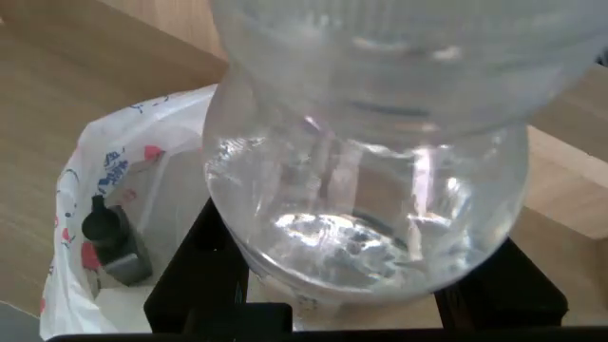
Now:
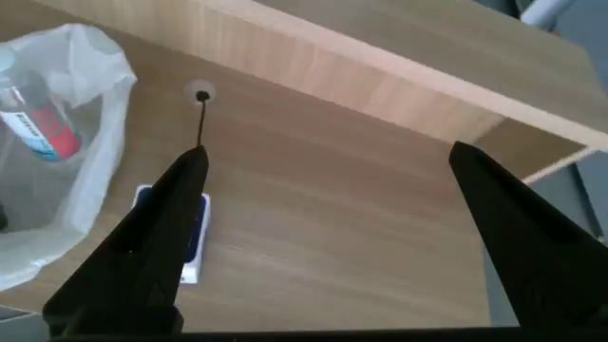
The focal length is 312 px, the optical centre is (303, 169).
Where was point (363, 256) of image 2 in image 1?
out of view
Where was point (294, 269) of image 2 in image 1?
out of view
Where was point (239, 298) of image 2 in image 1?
out of view
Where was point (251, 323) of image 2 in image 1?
out of view
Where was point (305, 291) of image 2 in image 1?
out of view
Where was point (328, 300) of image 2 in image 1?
out of view
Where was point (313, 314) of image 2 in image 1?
out of view
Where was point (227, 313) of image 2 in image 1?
out of view
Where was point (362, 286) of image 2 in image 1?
out of view
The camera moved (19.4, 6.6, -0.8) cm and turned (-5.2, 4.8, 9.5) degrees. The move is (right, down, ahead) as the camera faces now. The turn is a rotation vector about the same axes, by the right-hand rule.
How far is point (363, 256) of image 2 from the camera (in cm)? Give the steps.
Same point in image 1: out of view, so can't triangulate
Depth by eye ≈ 49.7 cm
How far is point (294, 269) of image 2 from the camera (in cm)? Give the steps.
Same point in image 1: out of view, so can't triangulate
Depth by eye ≈ 45.5 cm
